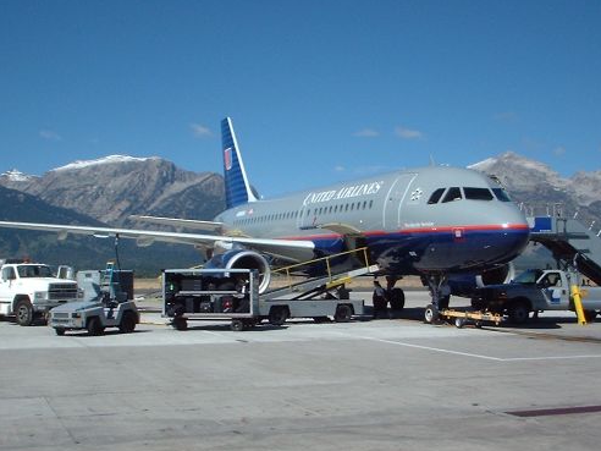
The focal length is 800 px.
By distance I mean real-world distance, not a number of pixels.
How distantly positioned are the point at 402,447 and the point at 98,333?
14.9 meters

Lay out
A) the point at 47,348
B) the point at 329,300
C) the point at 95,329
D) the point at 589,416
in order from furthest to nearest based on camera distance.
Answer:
the point at 329,300 → the point at 95,329 → the point at 47,348 → the point at 589,416

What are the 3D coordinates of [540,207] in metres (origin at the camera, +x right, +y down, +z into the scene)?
(8.95, -0.68, 30.07)

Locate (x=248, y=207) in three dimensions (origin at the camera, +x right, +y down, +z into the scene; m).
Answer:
(-2.40, -0.85, 37.17)

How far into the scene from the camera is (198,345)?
1874 centimetres

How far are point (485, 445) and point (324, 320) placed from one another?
18.3 metres

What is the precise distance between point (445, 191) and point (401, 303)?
8.81 meters

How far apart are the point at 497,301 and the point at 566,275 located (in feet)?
8.46

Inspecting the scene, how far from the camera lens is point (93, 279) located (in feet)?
72.5

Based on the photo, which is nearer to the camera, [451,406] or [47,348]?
[451,406]

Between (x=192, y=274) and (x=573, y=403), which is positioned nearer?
(x=573, y=403)

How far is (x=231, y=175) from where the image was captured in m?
41.8

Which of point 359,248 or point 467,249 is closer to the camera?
point 467,249

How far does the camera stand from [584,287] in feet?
87.0

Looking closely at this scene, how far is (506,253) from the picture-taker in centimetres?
2172

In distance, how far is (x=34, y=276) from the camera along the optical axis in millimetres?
26758

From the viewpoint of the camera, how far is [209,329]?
2372 cm

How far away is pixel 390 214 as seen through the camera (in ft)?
80.3

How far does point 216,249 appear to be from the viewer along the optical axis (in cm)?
3223

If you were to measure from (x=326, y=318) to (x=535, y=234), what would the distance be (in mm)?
8081

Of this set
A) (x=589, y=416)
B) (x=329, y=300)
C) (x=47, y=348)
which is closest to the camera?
(x=589, y=416)

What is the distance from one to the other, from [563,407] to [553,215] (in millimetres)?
20158

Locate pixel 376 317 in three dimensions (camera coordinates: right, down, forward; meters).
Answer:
(2.71, 3.25, 28.45)
